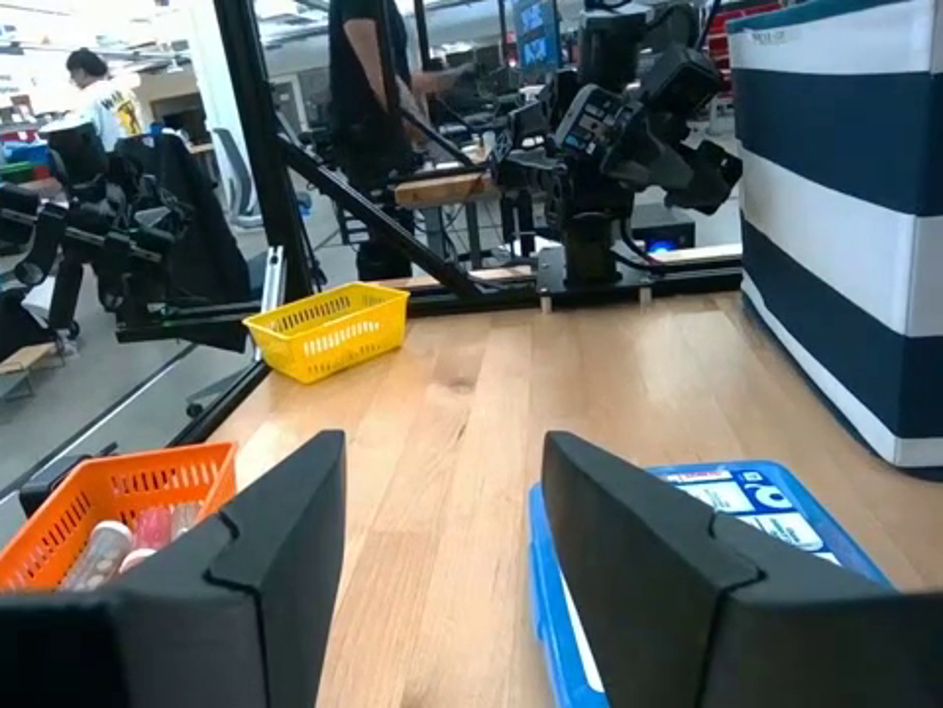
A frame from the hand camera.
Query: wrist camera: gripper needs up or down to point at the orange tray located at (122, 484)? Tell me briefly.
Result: Head down to aim at the orange tray located at (122, 484).
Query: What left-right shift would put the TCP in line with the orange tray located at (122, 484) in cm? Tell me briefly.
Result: For the orange tray located at (122, 484): 19.4 centimetres to the left.
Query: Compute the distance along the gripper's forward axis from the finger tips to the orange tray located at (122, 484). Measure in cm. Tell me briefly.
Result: 27.4 centimetres more.
